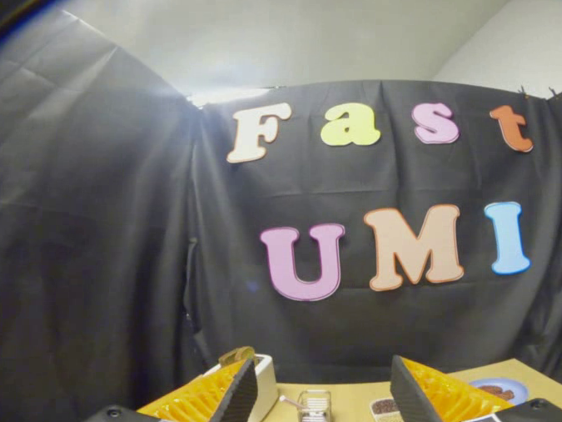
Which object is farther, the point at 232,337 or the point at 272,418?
the point at 232,337

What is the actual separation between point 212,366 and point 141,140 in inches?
40.74

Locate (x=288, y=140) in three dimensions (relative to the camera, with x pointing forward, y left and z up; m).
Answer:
(1.103, -0.022, 0.336)

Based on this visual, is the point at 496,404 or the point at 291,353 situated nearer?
the point at 496,404

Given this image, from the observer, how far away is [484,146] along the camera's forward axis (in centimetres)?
87.6

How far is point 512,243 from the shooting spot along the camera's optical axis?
2.392 ft

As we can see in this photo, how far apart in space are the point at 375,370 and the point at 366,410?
0.31m

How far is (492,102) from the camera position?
932 mm

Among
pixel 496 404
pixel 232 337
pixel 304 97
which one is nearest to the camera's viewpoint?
pixel 496 404

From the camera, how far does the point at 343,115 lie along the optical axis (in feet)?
3.54

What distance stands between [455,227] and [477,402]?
3.026 ft

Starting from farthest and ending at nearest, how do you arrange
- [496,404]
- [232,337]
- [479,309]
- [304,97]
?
[304,97]
[232,337]
[479,309]
[496,404]

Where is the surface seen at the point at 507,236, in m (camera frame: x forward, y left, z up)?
(0.743, -0.816, -0.068)

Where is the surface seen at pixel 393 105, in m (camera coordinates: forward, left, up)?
(1.038, -0.453, 0.547)

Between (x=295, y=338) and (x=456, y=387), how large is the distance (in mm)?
882

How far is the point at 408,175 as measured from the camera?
0.92 meters

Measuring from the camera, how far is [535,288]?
629 mm

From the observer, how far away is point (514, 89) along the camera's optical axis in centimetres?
100.2

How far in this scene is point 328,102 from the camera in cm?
112.5

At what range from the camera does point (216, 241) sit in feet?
3.39

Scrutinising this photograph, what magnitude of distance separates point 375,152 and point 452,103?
0.51 m

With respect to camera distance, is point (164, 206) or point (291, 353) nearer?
point (291, 353)

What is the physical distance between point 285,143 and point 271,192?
0.807 ft
